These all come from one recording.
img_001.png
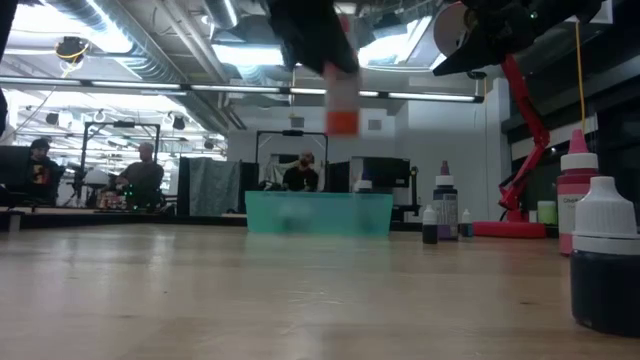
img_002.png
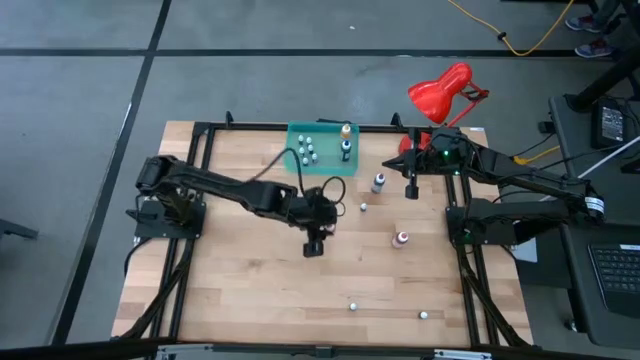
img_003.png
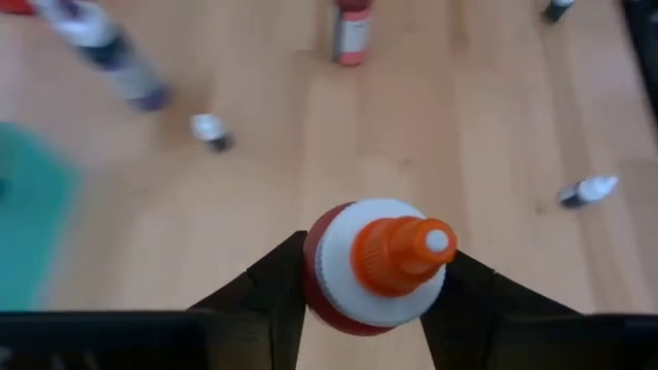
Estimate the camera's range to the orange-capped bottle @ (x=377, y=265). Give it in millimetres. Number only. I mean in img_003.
64
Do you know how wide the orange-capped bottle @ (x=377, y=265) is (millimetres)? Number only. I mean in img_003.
35
